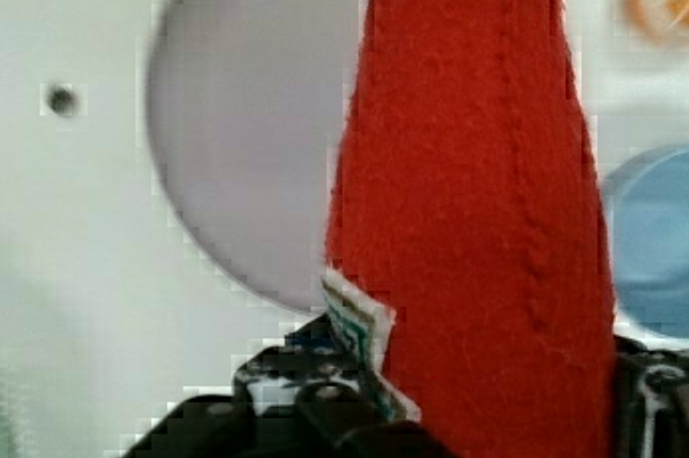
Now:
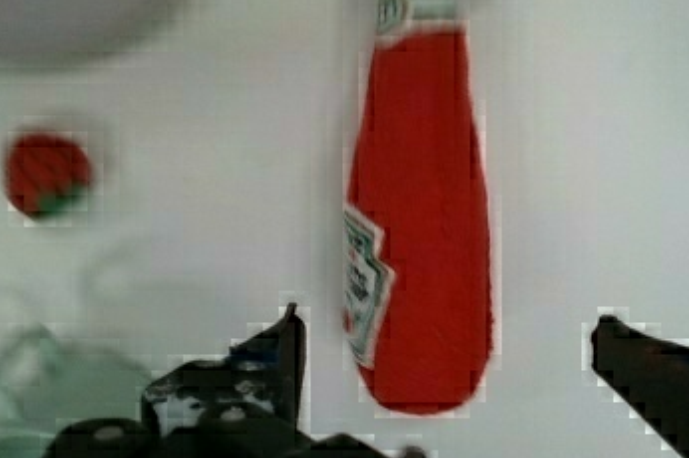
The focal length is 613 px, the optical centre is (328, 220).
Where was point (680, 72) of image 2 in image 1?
out of view
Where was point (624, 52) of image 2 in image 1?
out of view
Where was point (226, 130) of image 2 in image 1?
out of view
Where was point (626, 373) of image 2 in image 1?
moved
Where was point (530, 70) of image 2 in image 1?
out of view
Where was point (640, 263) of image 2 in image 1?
out of view
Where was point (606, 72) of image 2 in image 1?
out of view
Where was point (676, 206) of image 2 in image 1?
out of view
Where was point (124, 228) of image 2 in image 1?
out of view
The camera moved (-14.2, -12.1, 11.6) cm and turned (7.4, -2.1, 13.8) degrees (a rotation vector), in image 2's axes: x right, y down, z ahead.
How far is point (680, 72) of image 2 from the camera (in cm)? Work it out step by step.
Match in image 1: out of view, so can't triangulate
Estimated depth: about 27.2 cm
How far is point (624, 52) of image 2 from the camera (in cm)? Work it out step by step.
Match in image 1: out of view, so can't triangulate
Estimated depth: about 27.2 cm
